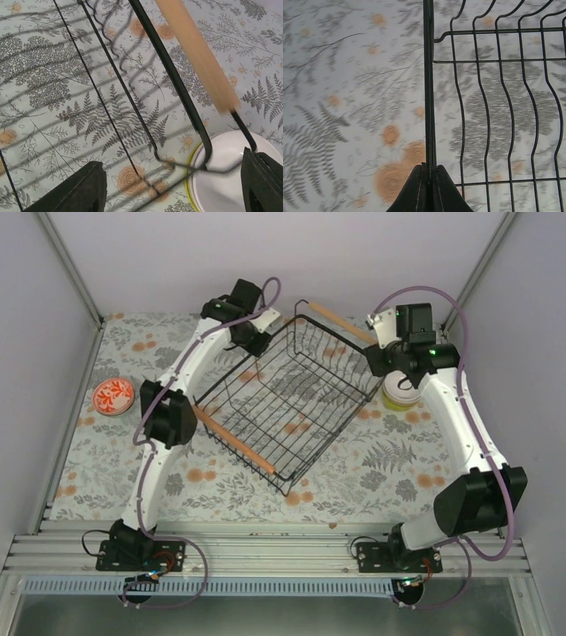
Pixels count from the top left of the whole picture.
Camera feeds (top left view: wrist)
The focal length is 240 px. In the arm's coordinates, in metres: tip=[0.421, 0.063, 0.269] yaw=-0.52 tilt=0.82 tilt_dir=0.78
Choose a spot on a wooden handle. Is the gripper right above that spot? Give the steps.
Wooden handle: pixel (181, 24)
Going straight down, the gripper lands at: (124, 172)
Offset right in the picture ≈ 0.022 m
Offset up in the picture ≈ 0.110 m
Picture right, in the arm's axes = (cos(yaw), sin(yaw)) = (cos(-0.52), sin(-0.52)) = (0.868, -0.497)
Picture up, in the arm's axes = (-sin(yaw), cos(yaw)) = (0.497, 0.868)
Move = offset right · picture right + offset up · picture up = 0.022 · (0.868, -0.497) + 0.110 · (0.497, 0.868) = (0.074, 0.085) m
Target = tip + move = (0.421, 0.063) + (0.074, 0.085) = (0.495, 0.148) m
Distance to move = √(0.074² + 0.085²) = 0.113 m
Lined up (within 0.02 m)? 0.113 ≥ 0.02, so no
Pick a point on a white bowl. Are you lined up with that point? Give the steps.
White bowl: pixel (225, 187)
Going straight down, the gripper lands at: (124, 172)
Offset right in the picture ≈ 0.123 m
Offset up in the picture ≈ -0.018 m
Picture right, in the arm's axes = (cos(yaw), sin(yaw)) = (cos(-0.52), sin(-0.52)) = (0.868, -0.497)
Picture up, in the arm's axes = (-sin(yaw), cos(yaw)) = (0.497, 0.868)
Move = offset right · picture right + offset up · picture up = 0.123 · (0.868, -0.497) + (-0.018) · (0.497, 0.868) = (0.098, -0.077) m
Target = tip + move = (0.421, 0.063) + (0.098, -0.077) = (0.519, -0.014) m
Distance to move = √(0.098² + (-0.077)²) = 0.125 m
Lined up (within 0.02 m)? 0.125 ≥ 0.02, so no
